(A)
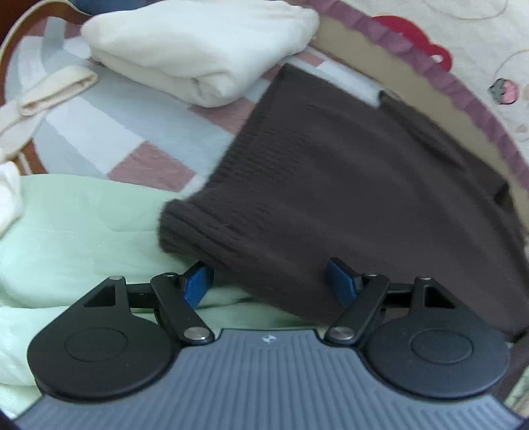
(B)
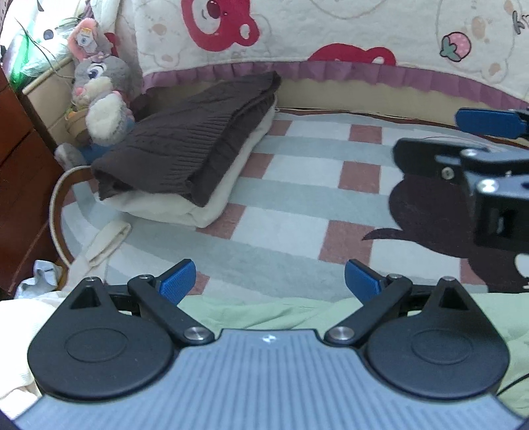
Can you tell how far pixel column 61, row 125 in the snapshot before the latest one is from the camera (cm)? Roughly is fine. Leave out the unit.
20
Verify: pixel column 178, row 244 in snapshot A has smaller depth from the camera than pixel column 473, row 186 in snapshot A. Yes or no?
yes
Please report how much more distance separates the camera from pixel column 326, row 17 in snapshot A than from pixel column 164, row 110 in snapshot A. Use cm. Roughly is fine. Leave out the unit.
16
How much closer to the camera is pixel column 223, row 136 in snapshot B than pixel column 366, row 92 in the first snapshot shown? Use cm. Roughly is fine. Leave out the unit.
6
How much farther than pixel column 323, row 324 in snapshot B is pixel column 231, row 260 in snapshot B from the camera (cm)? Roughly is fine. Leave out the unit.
10
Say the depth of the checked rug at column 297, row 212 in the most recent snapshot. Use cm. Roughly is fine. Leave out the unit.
38
